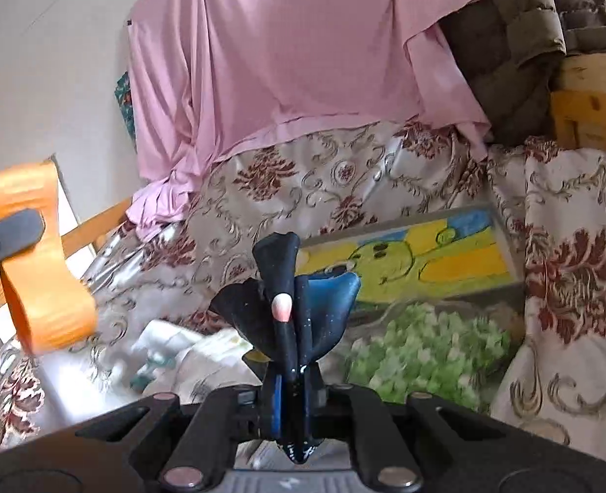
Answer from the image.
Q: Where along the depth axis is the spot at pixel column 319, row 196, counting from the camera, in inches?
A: 28.6 inches
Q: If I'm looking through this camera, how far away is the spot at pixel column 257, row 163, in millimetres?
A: 867 millimetres
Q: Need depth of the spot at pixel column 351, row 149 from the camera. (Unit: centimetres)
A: 78.4 centimetres
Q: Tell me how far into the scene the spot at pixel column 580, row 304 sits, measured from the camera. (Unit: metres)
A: 0.280 metres
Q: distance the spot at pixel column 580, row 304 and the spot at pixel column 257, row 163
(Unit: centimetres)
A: 74.6 centimetres
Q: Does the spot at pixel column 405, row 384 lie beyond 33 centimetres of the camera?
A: No
